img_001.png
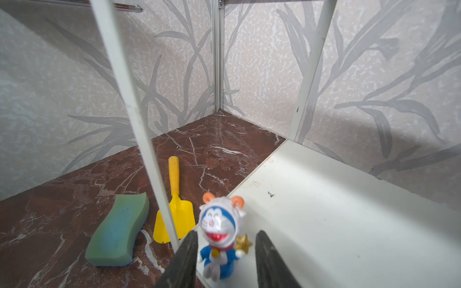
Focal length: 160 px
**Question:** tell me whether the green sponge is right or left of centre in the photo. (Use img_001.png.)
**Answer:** Left

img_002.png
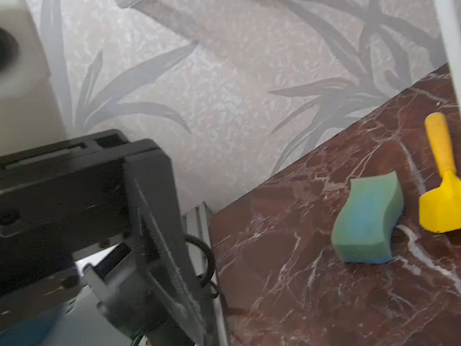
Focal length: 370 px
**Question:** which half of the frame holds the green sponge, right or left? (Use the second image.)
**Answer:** Right

